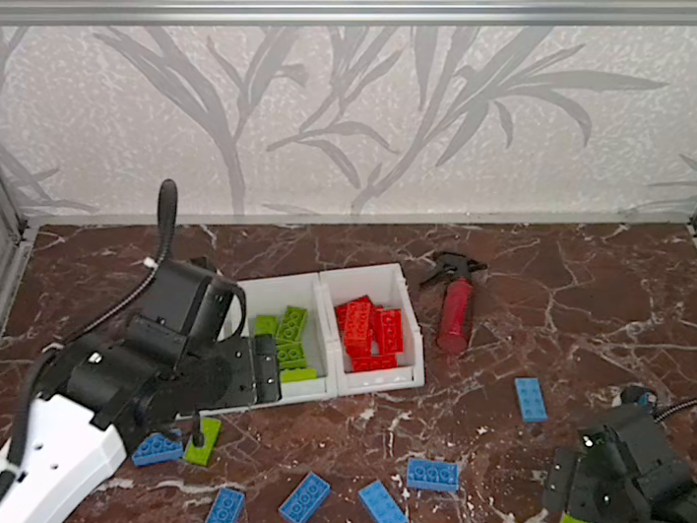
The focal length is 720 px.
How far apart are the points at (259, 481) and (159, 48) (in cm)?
61.3
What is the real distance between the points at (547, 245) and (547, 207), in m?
0.09
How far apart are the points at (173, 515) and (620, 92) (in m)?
0.88
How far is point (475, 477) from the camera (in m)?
0.94
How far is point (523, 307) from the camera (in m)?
1.12
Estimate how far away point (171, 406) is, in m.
0.55
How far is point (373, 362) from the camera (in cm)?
102.6
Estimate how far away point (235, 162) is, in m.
1.19
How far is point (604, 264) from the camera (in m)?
1.18
